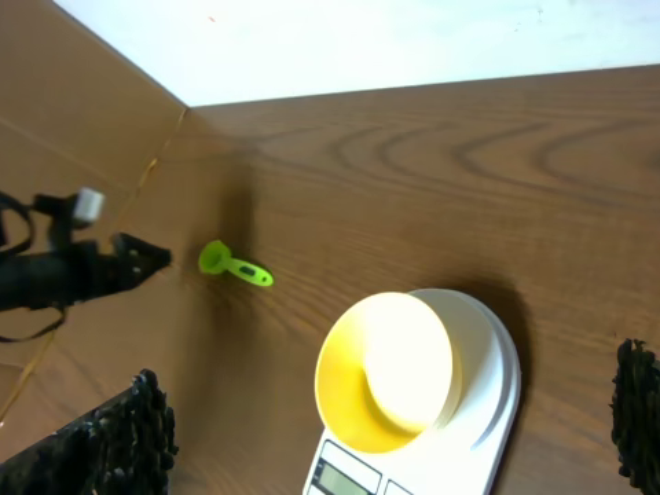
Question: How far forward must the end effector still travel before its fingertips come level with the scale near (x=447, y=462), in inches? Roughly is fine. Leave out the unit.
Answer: 6

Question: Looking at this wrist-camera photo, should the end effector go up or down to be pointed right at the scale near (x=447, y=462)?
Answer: down

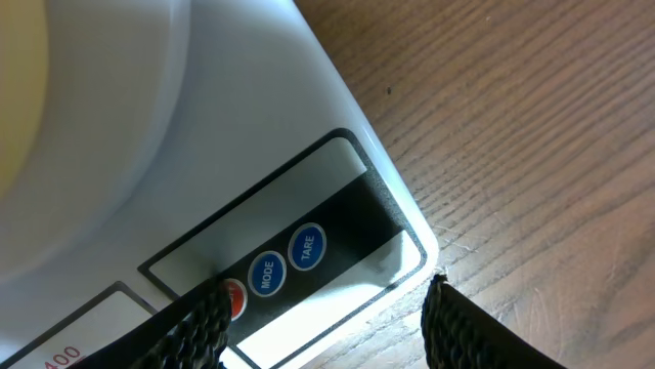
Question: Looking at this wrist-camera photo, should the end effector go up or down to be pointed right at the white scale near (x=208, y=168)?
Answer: up

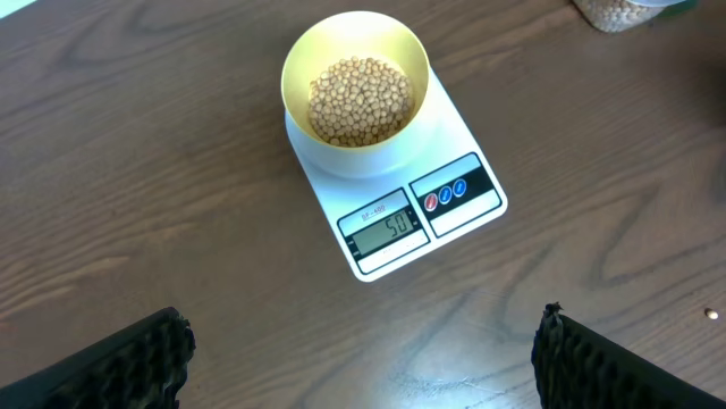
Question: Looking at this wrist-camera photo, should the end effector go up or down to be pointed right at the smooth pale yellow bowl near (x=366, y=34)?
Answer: up

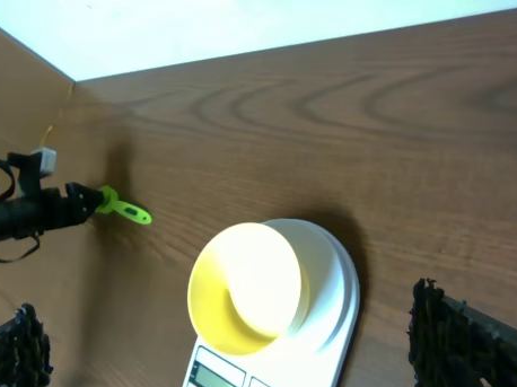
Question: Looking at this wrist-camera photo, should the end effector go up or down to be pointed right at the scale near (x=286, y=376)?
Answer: down

